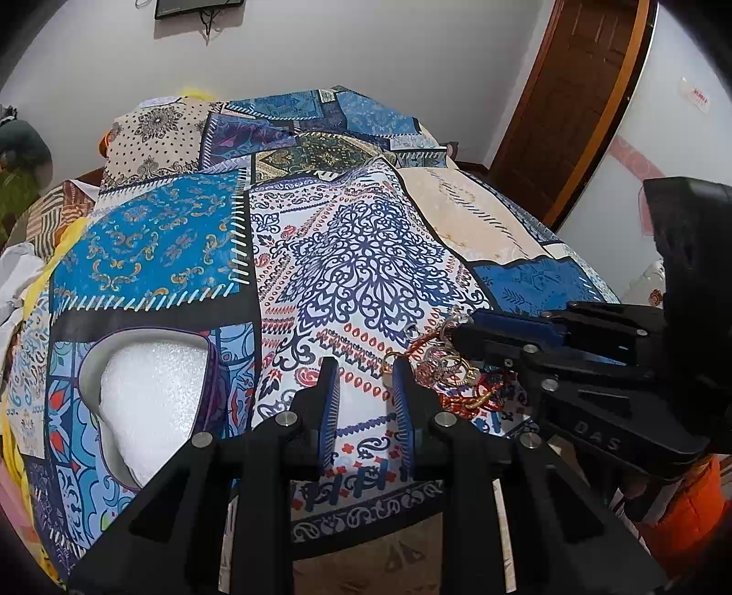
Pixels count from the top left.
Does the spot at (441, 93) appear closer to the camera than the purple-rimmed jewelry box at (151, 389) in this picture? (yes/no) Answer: no
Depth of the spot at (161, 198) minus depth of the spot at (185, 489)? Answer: 0.211 m
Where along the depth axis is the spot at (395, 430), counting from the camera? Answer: 0.119 m
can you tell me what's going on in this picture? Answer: a black gripper is reaching over a bed with a colorful patchwork-print cover, where there's a pile of jewelry and an open box with white padding, while another black gripper comes in from the right.
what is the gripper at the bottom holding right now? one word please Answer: nothing
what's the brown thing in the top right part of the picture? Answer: it's a brown paneled door with a wooden frame.
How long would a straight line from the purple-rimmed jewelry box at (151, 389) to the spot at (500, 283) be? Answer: 0.250 m
